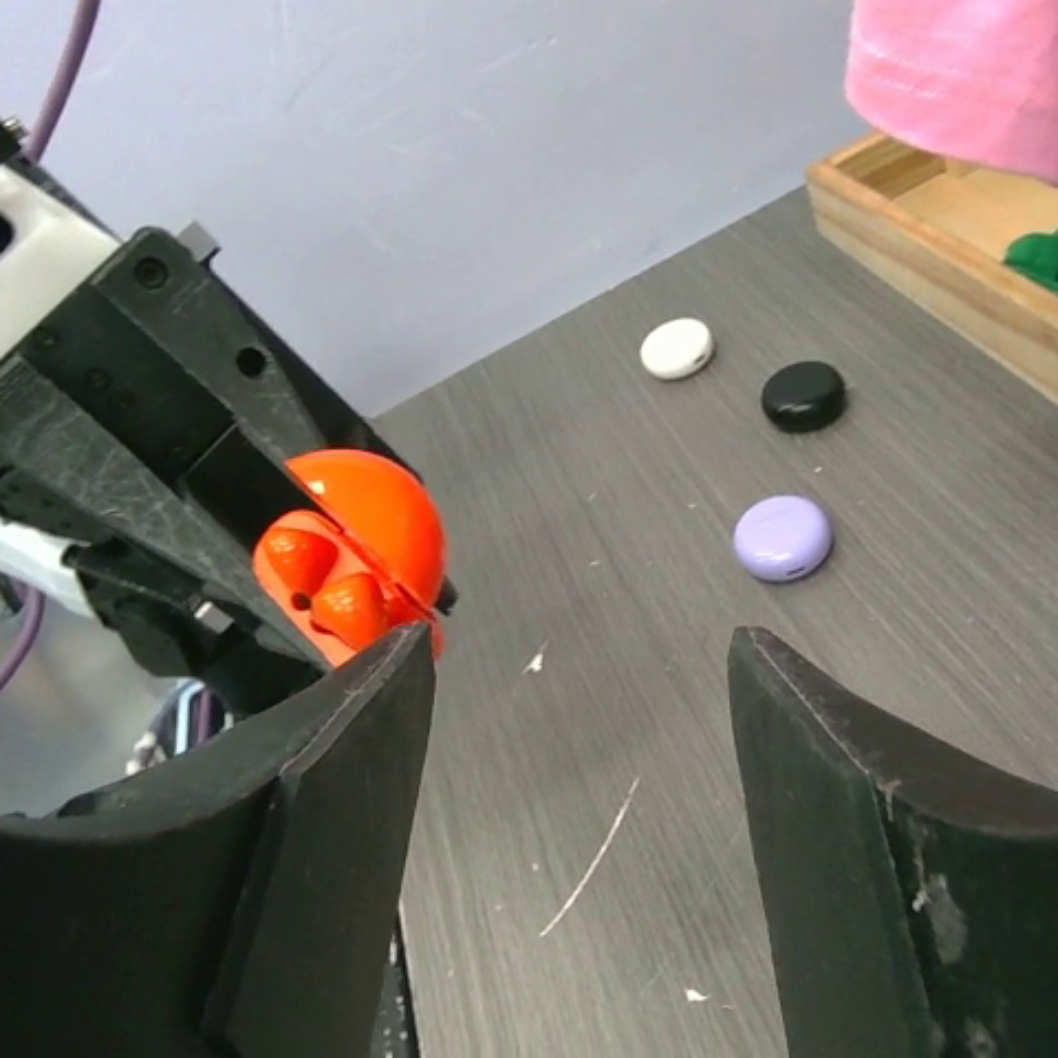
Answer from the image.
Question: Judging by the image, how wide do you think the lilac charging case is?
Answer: 0.048 m

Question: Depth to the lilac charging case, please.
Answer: 0.432 m

